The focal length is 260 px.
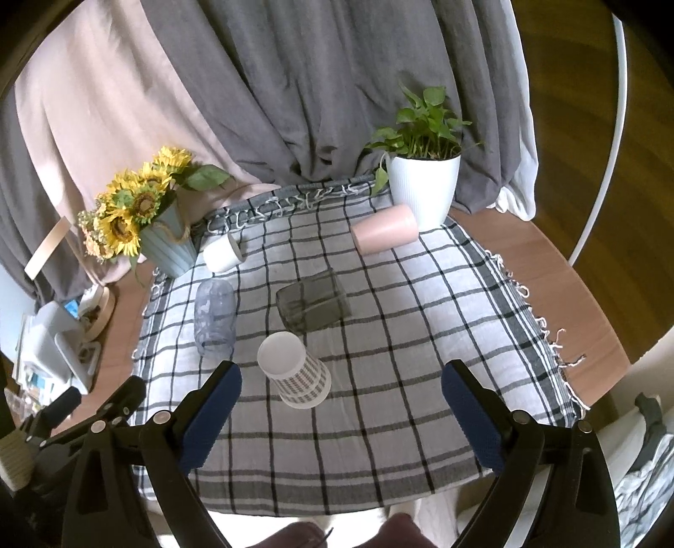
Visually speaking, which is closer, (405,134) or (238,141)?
(405,134)

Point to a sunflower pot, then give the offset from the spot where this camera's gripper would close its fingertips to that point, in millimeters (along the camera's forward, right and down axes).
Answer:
(168, 244), offset (327, -366, -132)

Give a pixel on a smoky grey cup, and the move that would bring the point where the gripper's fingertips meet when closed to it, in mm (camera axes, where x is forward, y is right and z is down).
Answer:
[314, 305], offset (257, -41, -12)

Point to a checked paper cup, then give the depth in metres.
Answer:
(295, 371), 0.249 metres

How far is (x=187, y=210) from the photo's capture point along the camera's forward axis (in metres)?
0.539

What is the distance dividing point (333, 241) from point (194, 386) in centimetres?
36.7

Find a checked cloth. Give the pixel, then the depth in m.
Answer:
(400, 379), 0.313 m

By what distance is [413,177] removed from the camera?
0.401 m

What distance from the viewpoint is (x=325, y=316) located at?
37.8 cm

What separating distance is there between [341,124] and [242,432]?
553 millimetres

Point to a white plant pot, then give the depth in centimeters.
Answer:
(423, 189), 41.5 centimeters

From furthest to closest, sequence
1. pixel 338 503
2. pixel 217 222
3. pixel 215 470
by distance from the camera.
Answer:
pixel 217 222 → pixel 215 470 → pixel 338 503

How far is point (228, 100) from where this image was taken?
371mm

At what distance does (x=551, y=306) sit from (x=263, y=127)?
2.091ft

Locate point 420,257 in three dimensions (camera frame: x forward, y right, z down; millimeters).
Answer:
(445, 141, -57)

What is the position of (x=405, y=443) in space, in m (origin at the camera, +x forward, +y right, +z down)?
(0.259, 0.075, 0.180)

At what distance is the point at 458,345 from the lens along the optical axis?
327 mm

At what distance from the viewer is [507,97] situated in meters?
0.310

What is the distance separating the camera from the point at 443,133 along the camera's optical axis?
0.332 m

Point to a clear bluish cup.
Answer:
(214, 314)

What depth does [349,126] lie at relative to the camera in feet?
1.468

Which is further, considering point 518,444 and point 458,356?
point 458,356

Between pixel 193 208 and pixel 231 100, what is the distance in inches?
11.22
